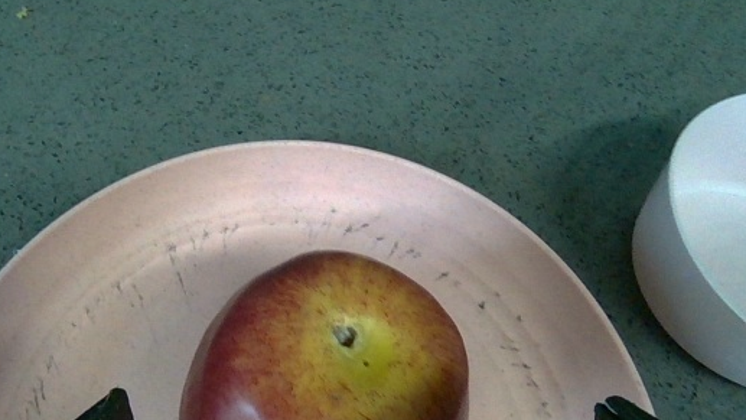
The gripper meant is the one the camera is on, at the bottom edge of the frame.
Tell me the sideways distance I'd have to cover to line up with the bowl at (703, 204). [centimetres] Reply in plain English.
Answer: The horizontal offset in the image from the tool tip to the bowl at (703, 204) is 16.1 centimeters to the right.
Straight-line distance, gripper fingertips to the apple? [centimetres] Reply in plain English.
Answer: Distance from the fingertips to the apple: 2.3 centimeters.
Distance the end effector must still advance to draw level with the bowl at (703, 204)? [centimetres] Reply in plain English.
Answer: The forward offset of the bowl at (703, 204) from the gripper's fingertips along the gripper's pointing direction is 15.2 centimeters.
